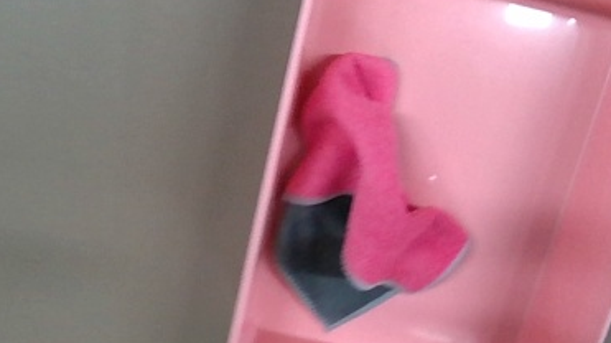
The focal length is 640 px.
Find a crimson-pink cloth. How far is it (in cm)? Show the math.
Position in the image: (404, 244)
Edges: (317, 81), (407, 290)
Size in the image = √((407 - 317)² + (290 - 81)²) = 228 px
Physical size ≈ 16.5 cm
Depth = focal length · physical size / size in the image = 640 · 16.5 / 228 = 46.3 cm
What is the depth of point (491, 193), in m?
0.494
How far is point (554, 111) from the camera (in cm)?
47.7
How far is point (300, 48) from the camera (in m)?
0.366
